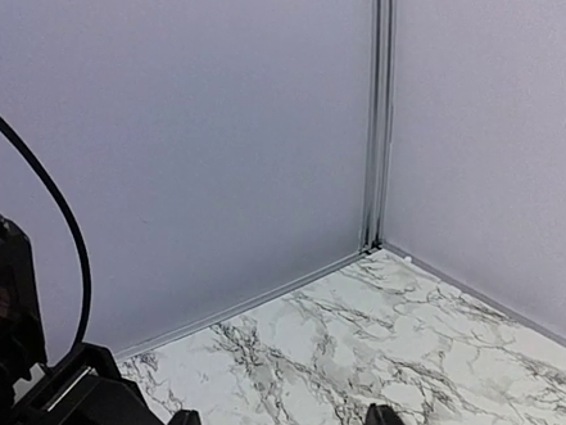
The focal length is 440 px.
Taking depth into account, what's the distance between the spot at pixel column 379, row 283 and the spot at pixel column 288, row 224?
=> 18.2 centimetres
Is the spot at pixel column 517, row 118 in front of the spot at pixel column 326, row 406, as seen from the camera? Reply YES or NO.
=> NO
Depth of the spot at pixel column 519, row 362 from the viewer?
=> 52.7 centimetres
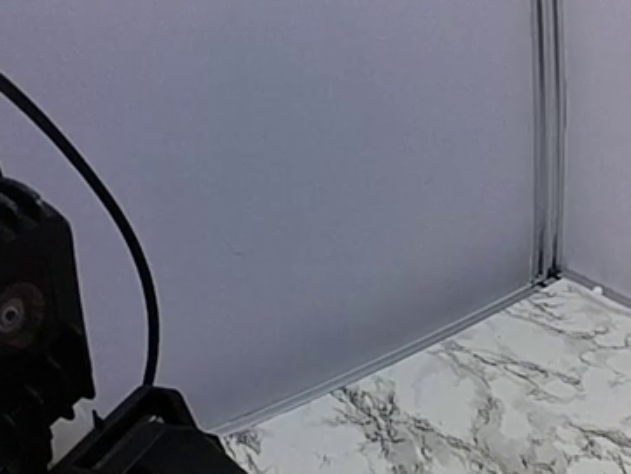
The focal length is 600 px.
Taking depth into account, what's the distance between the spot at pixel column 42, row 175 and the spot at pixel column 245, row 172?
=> 19.6 centimetres
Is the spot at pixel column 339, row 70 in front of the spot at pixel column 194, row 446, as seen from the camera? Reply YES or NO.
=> NO
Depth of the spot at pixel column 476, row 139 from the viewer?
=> 71.6 centimetres
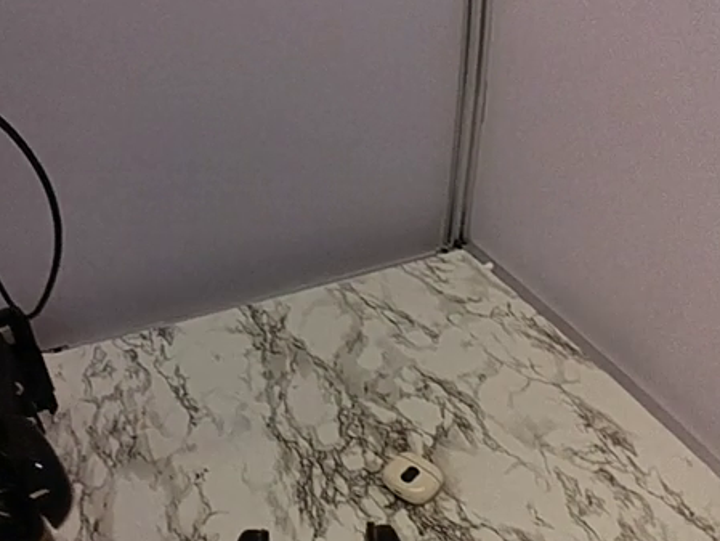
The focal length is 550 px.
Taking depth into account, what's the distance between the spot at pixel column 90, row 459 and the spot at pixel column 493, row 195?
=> 66.3 centimetres
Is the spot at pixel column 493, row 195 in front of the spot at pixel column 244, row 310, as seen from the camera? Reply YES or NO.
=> NO
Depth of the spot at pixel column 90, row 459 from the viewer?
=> 49.9 centimetres
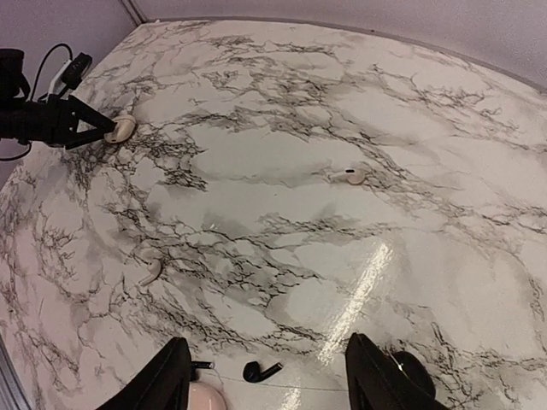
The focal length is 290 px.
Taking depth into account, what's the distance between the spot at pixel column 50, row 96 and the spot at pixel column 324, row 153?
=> 36.0 centimetres
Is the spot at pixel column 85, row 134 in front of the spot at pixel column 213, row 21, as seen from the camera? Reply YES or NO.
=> YES
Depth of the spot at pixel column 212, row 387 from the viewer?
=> 21.6 centimetres
